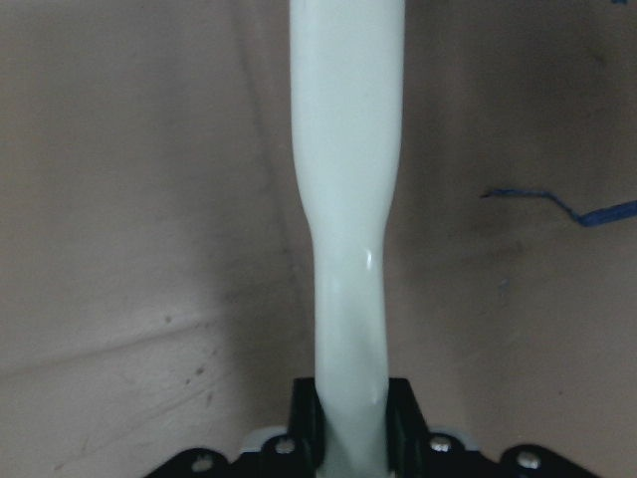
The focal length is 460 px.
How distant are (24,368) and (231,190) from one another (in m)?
0.185

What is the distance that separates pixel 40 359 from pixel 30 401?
0.097ft

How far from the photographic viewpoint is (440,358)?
31.4 cm

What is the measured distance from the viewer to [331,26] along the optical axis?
0.136 meters

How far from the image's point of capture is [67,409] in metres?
0.312

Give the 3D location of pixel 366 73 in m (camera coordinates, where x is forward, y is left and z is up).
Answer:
(0.137, -0.014, 0.050)

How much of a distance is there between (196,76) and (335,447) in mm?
253

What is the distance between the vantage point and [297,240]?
0.310 meters

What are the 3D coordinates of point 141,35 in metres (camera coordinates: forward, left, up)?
(0.305, 0.119, 0.136)

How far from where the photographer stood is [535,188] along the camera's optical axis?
31.1 cm

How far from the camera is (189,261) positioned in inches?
12.21

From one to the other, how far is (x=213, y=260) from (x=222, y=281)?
1.5 centimetres

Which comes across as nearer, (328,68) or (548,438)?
(328,68)

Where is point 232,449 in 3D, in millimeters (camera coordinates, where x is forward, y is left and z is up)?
(314, 60, -142)

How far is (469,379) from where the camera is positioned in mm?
314

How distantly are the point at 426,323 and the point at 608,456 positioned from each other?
157 millimetres

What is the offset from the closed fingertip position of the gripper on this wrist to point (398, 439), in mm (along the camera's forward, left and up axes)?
(-26, -10, 0)

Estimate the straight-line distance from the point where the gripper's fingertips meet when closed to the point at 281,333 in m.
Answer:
0.157

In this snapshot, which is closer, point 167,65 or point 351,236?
point 351,236

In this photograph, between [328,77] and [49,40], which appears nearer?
[328,77]

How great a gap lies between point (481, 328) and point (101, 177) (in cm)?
27.5

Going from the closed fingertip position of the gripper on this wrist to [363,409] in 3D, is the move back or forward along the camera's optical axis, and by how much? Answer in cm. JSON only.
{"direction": "back", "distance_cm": 2.0}

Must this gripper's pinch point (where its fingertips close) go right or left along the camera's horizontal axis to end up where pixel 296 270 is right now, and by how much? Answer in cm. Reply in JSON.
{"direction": "left", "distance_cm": 2.9}

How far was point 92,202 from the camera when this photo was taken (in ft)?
1.012

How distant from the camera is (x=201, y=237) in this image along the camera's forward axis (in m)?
0.310
